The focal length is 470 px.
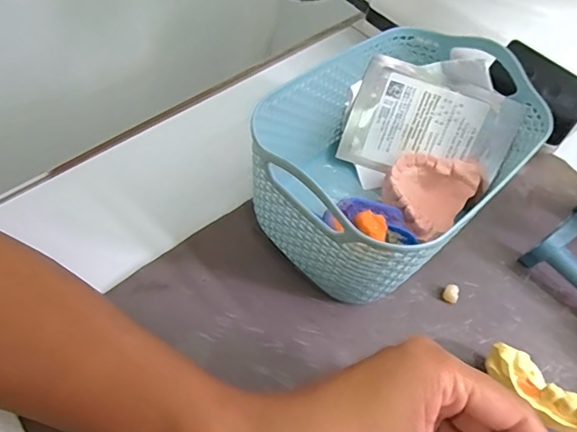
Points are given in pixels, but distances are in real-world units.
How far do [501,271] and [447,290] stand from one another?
49 mm

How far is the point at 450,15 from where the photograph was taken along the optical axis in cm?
39.3

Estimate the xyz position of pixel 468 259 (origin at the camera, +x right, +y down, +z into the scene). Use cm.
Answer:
(11.7, 2.9, 31.0)

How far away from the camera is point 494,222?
333mm

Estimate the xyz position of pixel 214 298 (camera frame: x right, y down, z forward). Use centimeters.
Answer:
(-4.2, 4.8, 27.3)

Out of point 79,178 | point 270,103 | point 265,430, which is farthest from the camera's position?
point 79,178

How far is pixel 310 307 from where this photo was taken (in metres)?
0.278

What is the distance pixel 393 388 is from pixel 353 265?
0.209 ft

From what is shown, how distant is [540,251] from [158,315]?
0.768 feet

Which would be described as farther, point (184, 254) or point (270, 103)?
point (184, 254)

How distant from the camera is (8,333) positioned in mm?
193

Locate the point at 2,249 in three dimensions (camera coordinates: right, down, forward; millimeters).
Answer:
(-131, 15, 218)

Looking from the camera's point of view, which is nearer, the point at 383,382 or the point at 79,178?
the point at 383,382

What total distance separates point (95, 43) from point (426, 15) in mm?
333

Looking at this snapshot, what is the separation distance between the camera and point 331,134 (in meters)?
0.335

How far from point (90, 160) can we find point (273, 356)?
182mm

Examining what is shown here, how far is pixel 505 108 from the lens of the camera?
0.990ft

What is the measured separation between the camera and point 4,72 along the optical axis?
407 millimetres

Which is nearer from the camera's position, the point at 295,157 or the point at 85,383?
the point at 85,383

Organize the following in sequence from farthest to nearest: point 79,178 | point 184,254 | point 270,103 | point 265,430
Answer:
point 79,178
point 184,254
point 270,103
point 265,430

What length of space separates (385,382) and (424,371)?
0.017 m

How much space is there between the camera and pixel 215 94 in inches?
14.66

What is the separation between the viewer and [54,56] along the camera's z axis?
1.484ft
